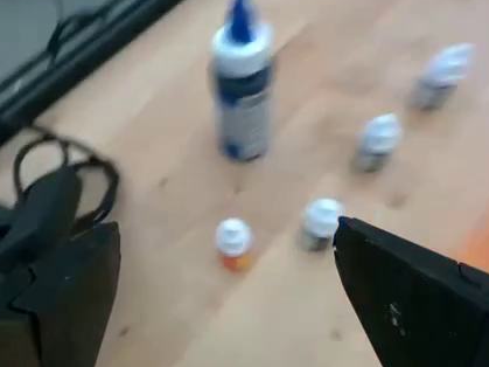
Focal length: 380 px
is the robot hand on the right or left of the blue-capped larger bottle at <242, 41> in this shot?
(a) right (b) left
b
right or left: the small bottle at <235, 233> position relative to gripper in the photo?
(a) right (b) left
a
Vertically in the frame, which direction is the blue-capped larger bottle at <242, 41> from the small bottle at <235, 233>: down or up?
(a) up (b) down
a
